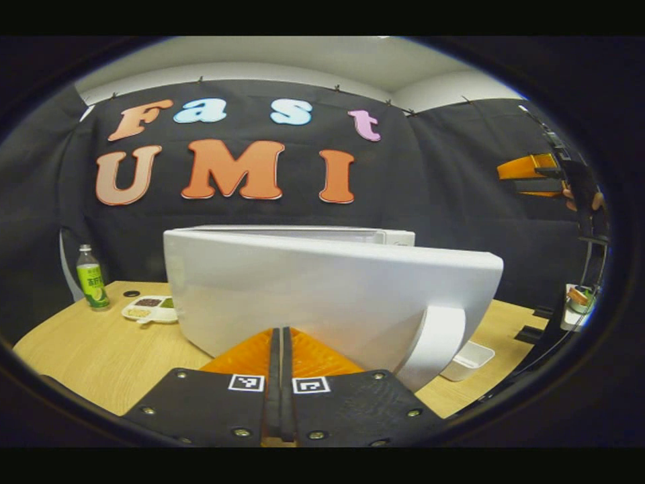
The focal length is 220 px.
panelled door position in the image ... panelled door not visible
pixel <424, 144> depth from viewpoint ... 113.1 cm
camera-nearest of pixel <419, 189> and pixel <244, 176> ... pixel <244, 176>
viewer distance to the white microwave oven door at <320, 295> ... 14.8 cm
